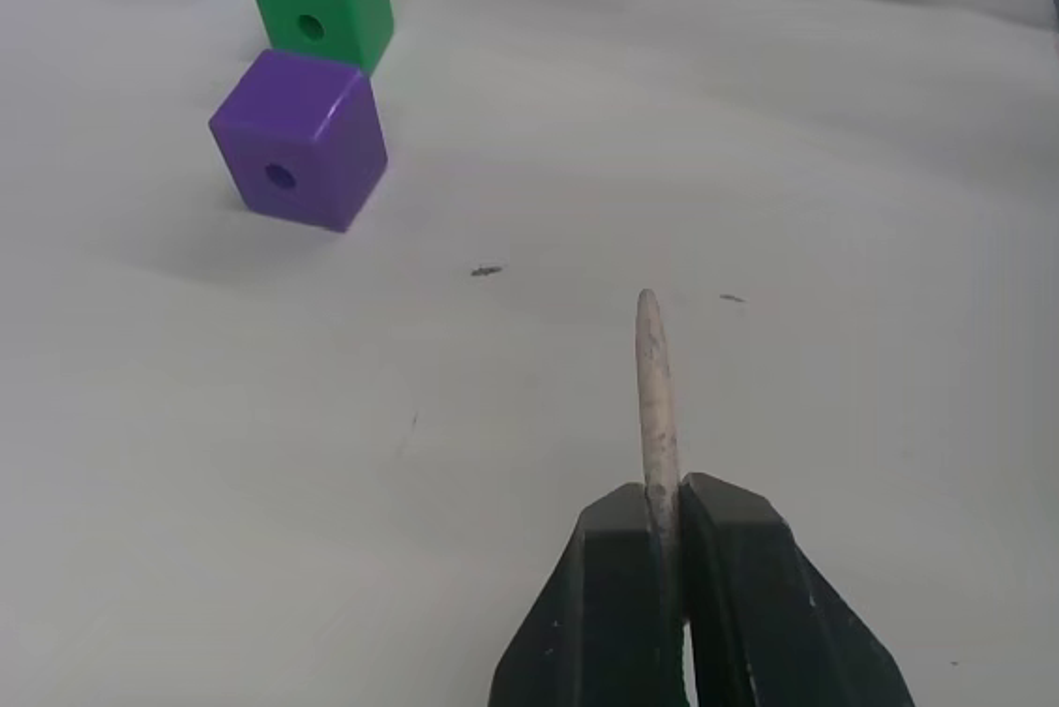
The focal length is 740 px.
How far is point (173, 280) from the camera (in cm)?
17.7
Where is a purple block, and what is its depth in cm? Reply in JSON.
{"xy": [298, 141], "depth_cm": 16.3}
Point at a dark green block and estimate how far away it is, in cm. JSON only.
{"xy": [321, 17], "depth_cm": 20.1}
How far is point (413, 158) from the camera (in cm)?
20.3
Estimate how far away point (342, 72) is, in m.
0.17
